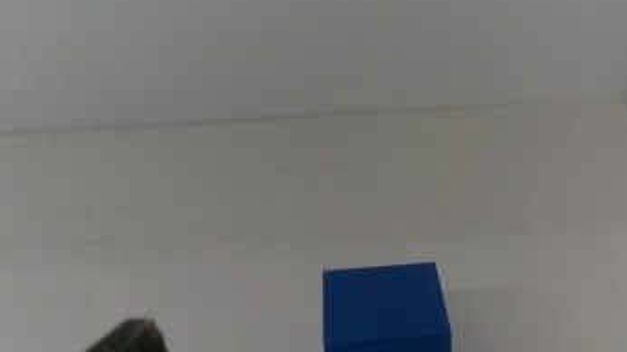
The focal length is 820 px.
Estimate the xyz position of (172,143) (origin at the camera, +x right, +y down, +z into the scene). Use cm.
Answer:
(-10.9, -2.5, 64.3)

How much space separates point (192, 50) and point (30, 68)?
0.421 ft

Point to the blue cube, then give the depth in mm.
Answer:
[387,347], 314 mm

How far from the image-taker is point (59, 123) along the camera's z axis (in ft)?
2.224

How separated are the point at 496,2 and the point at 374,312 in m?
0.360

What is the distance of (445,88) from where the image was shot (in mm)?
647

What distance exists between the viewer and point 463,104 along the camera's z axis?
2.140ft

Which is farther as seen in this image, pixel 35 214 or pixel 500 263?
pixel 35 214

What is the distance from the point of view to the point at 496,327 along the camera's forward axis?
1.289ft

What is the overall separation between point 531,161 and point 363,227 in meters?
0.142

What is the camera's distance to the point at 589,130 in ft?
1.964

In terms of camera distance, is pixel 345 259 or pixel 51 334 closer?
pixel 51 334

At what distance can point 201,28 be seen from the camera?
63.7cm

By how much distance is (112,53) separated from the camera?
25.58 inches

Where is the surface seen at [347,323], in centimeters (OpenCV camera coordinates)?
(1.3, 5.8, 32.4)

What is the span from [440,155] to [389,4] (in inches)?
5.00

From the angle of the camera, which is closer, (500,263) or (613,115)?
(500,263)

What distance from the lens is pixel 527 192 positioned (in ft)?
1.699
